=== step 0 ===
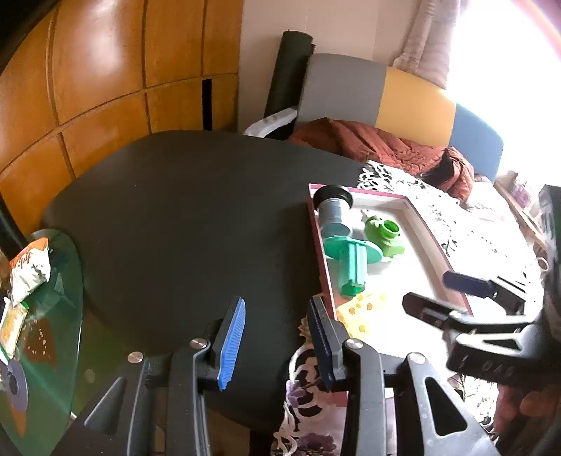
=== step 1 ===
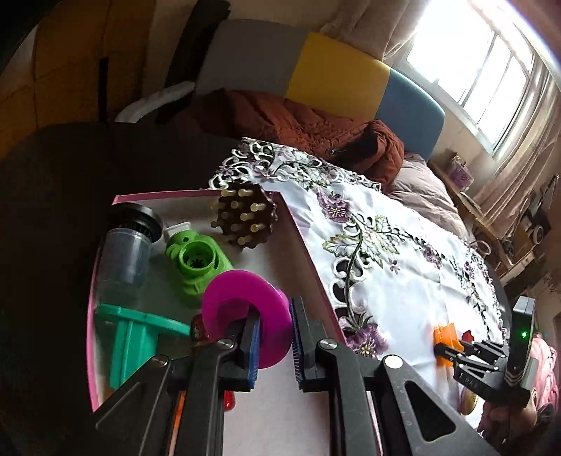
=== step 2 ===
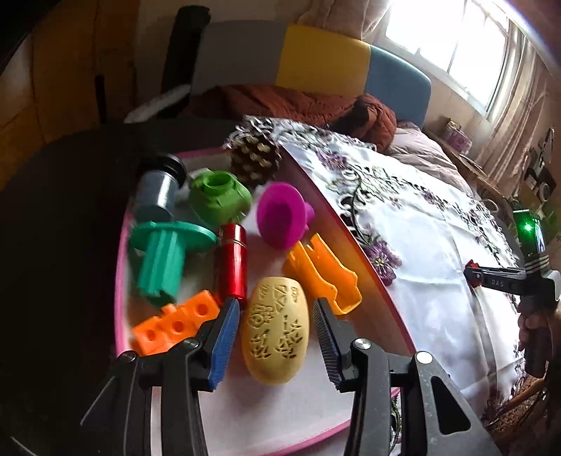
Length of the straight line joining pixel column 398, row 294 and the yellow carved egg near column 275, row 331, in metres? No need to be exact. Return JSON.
{"answer_m": 0.14}
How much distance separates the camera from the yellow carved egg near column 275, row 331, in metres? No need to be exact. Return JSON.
{"answer_m": 0.11}
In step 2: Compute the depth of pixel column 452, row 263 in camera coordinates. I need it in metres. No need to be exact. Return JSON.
{"answer_m": 0.24}
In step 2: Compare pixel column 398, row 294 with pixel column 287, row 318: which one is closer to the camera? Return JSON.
{"answer": "pixel column 287, row 318"}
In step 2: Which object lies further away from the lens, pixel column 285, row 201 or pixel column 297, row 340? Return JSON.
{"answer": "pixel column 285, row 201"}
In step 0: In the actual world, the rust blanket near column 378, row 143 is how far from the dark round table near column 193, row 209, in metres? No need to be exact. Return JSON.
{"answer_m": 0.72}
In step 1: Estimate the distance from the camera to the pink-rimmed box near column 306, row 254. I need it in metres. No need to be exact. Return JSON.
{"answer_m": 0.20}
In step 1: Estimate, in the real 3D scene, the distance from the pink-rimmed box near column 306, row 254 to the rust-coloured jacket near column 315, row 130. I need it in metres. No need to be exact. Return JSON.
{"answer_m": 0.55}
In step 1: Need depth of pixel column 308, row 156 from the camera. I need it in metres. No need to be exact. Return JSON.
{"answer_m": 0.37}
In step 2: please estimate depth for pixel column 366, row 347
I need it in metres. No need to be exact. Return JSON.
{"answer_m": 0.07}
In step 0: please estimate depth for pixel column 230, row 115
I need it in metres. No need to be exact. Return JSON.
{"answer_m": 1.19}
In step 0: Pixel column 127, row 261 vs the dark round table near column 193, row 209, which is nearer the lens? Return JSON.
{"answer": "pixel column 127, row 261"}
